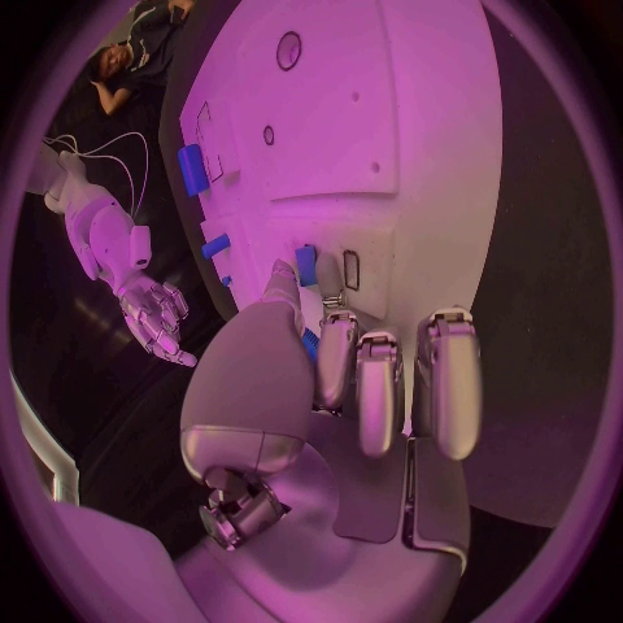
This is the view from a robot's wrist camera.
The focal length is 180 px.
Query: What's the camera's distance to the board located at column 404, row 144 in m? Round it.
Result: The depth is 0.06 m.
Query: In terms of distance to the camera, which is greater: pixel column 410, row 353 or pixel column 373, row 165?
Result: The more distant is pixel column 410, row 353.
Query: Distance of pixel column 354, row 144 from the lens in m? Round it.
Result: Looks like 0.07 m.
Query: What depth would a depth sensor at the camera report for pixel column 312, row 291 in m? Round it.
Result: I'd estimate 0.17 m.
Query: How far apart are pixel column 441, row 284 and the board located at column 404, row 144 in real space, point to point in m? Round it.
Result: Roughly 0.06 m in a straight line.
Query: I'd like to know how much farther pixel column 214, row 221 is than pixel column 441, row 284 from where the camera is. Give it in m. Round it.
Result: 0.14 m farther.
